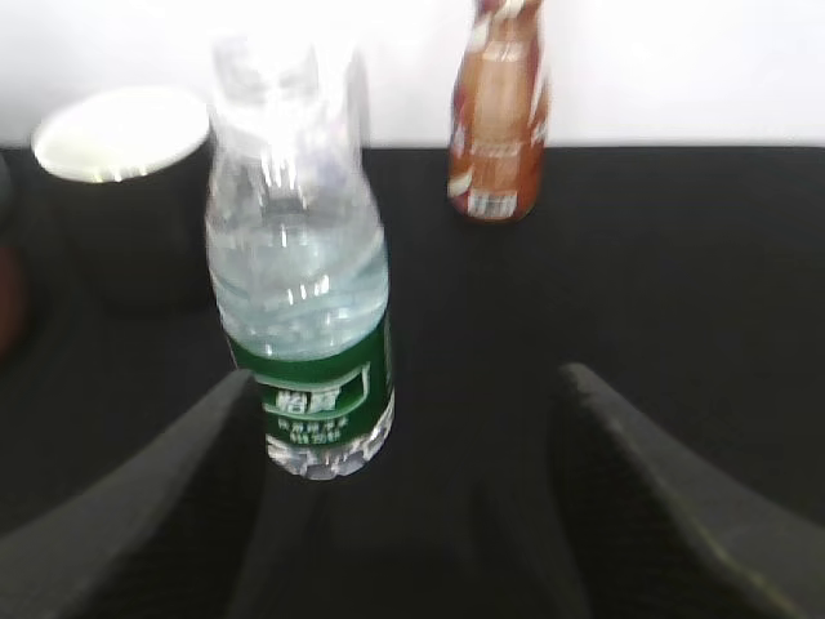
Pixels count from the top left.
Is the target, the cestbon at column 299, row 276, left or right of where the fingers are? left
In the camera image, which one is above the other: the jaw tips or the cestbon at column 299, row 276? the cestbon at column 299, row 276
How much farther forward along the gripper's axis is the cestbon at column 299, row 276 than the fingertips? 5.2 centimetres
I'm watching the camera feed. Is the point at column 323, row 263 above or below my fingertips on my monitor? above
